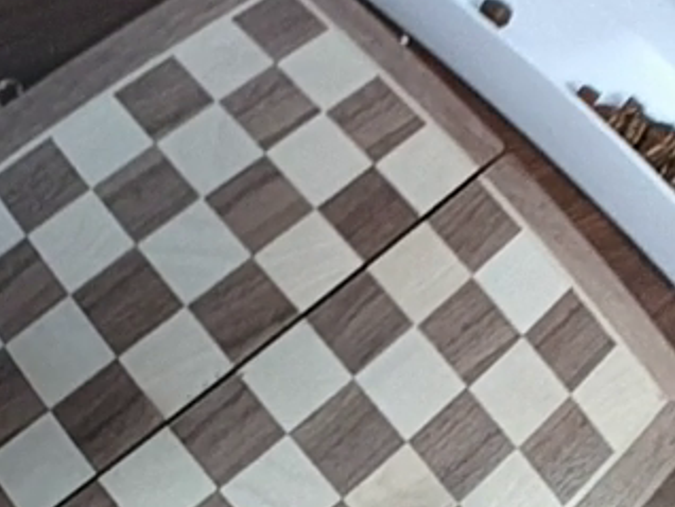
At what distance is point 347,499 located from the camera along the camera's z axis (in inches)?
9.38

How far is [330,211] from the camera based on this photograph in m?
0.27

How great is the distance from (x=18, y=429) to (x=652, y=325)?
0.25 m

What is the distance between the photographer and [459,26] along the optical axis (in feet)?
1.00

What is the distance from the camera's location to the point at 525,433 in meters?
0.26

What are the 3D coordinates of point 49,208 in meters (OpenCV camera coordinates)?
(-0.108, -0.018, 0.255)

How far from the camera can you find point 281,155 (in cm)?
27.6

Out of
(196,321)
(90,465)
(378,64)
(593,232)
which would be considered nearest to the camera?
(90,465)

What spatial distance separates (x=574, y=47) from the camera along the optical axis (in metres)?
0.34

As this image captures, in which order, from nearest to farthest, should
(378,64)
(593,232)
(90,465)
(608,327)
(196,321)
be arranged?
(90,465), (196,321), (608,327), (378,64), (593,232)

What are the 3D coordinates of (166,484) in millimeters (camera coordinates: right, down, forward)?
(-57, 79, 230)

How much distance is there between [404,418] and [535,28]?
21.1cm

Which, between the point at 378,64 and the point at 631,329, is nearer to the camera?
the point at 631,329

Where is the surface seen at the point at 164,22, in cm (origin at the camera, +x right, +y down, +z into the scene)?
(-7.2, -10.0, 29.0)

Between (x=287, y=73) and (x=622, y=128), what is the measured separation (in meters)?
0.16

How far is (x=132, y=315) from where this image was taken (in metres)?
0.25

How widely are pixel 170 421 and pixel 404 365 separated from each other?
0.281 ft

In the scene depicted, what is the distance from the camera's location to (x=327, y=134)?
282 millimetres

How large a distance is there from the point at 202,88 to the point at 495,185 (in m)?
0.12

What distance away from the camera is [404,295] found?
0.27 metres

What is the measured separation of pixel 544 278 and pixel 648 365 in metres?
0.06

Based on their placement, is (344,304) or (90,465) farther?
(344,304)

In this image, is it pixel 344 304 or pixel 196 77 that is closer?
pixel 344 304
